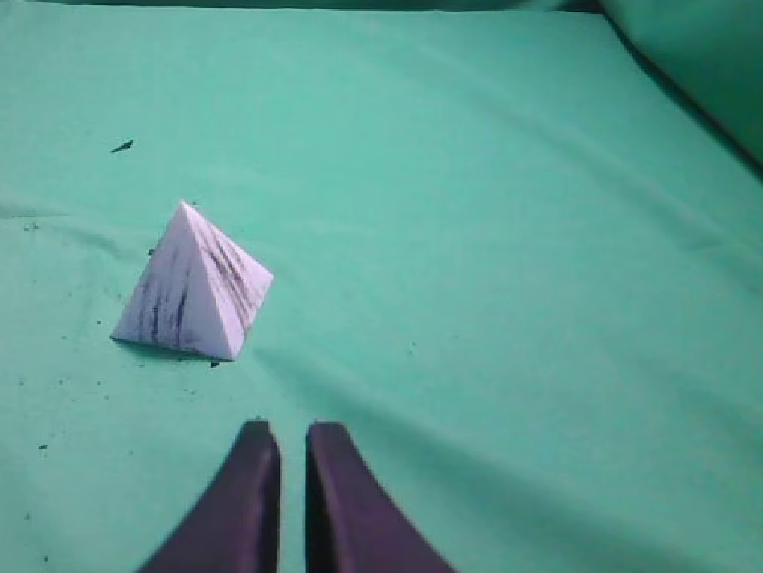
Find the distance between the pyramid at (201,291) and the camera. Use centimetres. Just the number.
31.0
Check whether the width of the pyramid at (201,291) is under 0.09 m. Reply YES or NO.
YES
